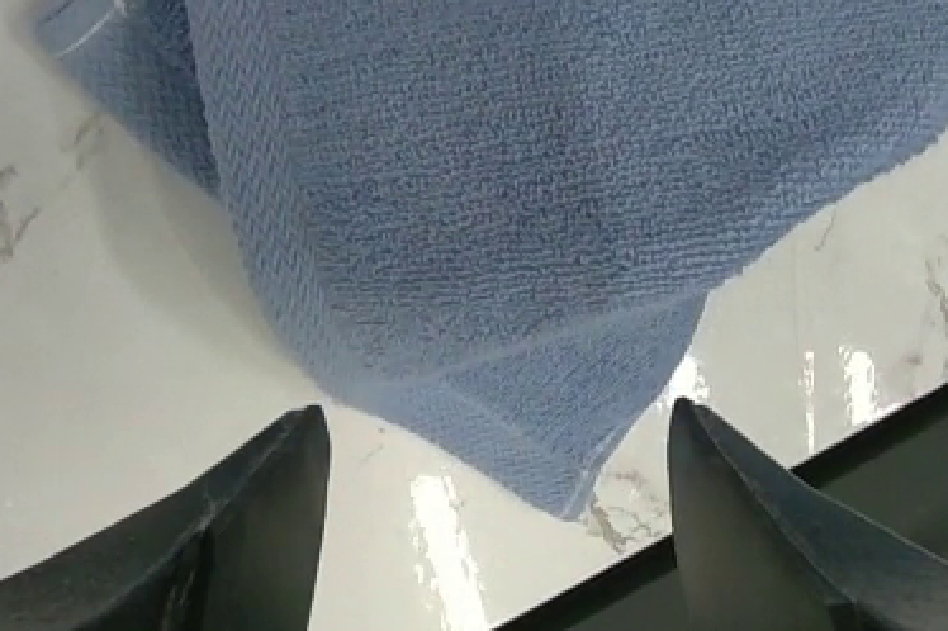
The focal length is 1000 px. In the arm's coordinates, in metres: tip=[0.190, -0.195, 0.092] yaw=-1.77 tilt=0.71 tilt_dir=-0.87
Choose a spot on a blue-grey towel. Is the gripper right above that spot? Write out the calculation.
Blue-grey towel: at (520, 1)
Where the gripper would land: (388, 342)
Error right in the picture ≈ 0.028 m
Error up in the picture ≈ 0.060 m
Picture right, in the arm's axes = (cos(yaw), sin(yaw)) = (cos(-1.77), sin(-1.77)) = (-0.198, -0.980)
Picture up, in the arm's axes = (-sin(yaw), cos(yaw)) = (0.980, -0.198)
Move = error right * picture right + error up * picture up = 0.028 * (-0.198, -0.980) + 0.060 * (0.980, -0.198) = (0.053, -0.039) m
New position = tip + move = (0.190, -0.195) + (0.053, -0.039) = (0.243, -0.234) m
Length of the move = sqrt(0.053^2 + (-0.039)^2) = 0.066 m
Lined up (within 0.02 m)? 0.066 >= 0.02, so no
